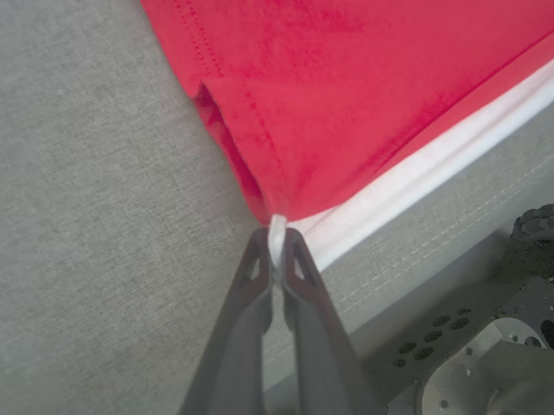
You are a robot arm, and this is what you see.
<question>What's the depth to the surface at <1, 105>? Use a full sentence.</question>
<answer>The camera is separated from the surface at <1, 105> by 4.3 in.</answer>
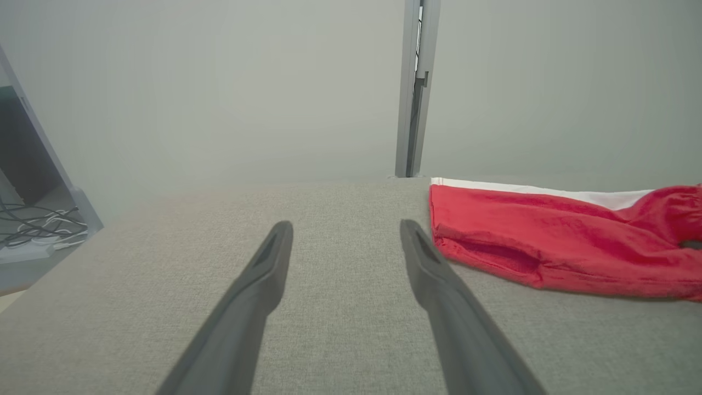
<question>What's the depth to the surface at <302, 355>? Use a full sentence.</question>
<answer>The camera is separated from the surface at <302, 355> by 7.4 in.</answer>
